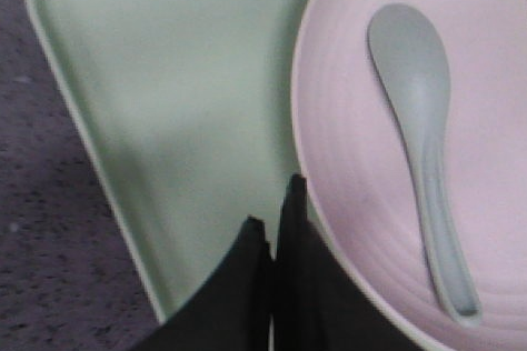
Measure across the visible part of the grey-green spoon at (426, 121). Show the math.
Physical size ≈ 15.1 cm
Edges: (394, 3), (480, 320)
Size in the image = √((480 − 394)² + (320 − 3)²) = 328 px
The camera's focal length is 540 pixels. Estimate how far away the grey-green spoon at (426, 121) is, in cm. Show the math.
Depth = focal length × physical size ÷ size in the image = 540 × 15.1 ÷ 328 = 24.9 cm
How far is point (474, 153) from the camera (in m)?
0.266
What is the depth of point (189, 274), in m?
0.234
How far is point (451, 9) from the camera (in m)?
0.275
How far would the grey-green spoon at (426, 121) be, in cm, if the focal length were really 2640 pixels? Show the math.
Depth = focal length × physical size ÷ size in the image = 2640 × 15.1 ÷ 328 = 121.5 cm
